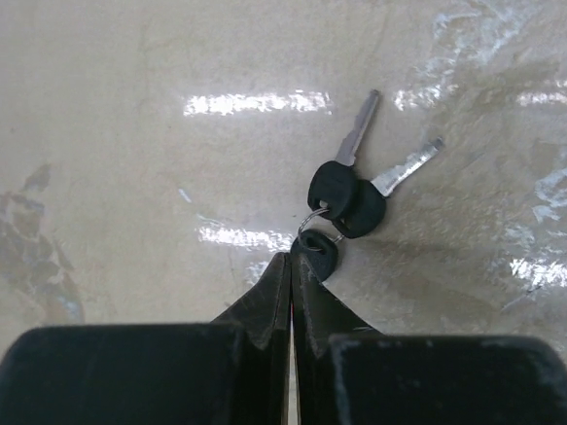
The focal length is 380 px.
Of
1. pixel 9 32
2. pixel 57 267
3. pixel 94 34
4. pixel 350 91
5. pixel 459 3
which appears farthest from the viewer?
pixel 57 267

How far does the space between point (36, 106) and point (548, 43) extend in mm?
263

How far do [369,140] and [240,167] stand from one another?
6.3 cm

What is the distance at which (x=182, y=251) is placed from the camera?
0.211 m

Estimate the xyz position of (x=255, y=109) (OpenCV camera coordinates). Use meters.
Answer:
(-0.013, -0.047, 0.173)

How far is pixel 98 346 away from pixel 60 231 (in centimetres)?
25.4

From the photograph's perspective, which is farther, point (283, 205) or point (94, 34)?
point (94, 34)

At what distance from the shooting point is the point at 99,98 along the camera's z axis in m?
0.212

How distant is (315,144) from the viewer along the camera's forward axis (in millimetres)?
165

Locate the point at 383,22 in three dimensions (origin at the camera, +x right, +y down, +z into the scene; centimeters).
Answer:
(3.8, -7.2, 14.3)

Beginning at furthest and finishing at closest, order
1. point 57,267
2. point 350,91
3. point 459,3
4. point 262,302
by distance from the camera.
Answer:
point 57,267
point 350,91
point 459,3
point 262,302

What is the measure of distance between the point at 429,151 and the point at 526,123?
0.110ft

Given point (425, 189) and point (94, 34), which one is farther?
point (94, 34)

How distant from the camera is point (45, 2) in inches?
8.41

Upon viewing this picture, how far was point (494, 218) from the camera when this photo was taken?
5.55 inches

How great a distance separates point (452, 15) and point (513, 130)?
0.046 meters

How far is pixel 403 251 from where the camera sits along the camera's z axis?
0.520 ft

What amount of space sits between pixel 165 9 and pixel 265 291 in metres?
0.151

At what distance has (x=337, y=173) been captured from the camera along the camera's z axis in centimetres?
15.6

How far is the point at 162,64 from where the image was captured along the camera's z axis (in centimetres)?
18.9

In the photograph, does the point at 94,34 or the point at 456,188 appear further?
the point at 94,34

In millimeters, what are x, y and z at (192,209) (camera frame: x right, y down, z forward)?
(-48, -2, 201)

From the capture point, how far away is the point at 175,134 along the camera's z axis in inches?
7.69
